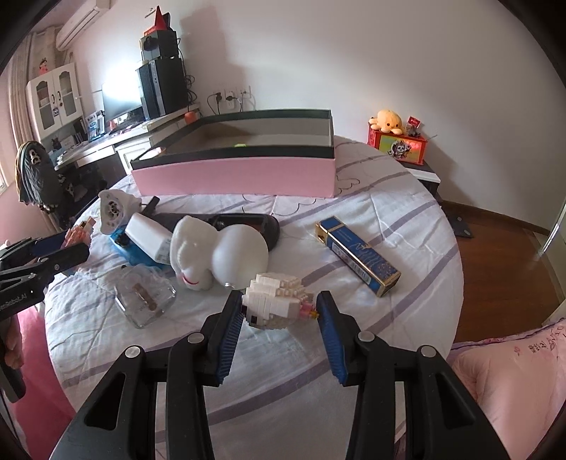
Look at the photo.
What depth does the camera see the white brick-built model at pixel (x=276, y=301) at?
A) 0.21 m B) 0.41 m C) 0.10 m
C
Find out if point (x=289, y=159) is farther than 0.1 m from the camera
A) Yes B) No
A
Determine whether point (x=158, y=371) is positioned at a distance of less than 0.1 m from the camera.
A) No B) Yes
B
Report the depth value at point (x=254, y=115).
A) 0.20 m B) 0.39 m C) 0.10 m D) 0.05 m
B
Tell me: point (x=261, y=186) or point (x=179, y=108), which is nearer the camera?
A) point (x=179, y=108) B) point (x=261, y=186)
B
Which is closer to where the photo was taken from, point (x=175, y=363) or point (x=245, y=83)?
A) point (x=245, y=83) B) point (x=175, y=363)
B
How far from point (x=179, y=108) is point (x=245, y=83)?
A) 0.21 m B) 0.44 m
B
